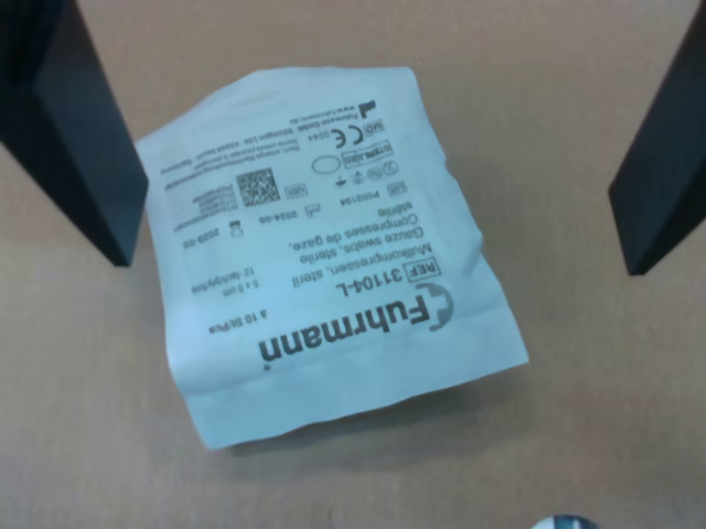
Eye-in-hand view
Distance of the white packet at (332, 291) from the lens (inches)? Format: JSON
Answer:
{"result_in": 5.6}
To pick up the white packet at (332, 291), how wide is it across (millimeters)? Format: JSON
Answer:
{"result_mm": 69}
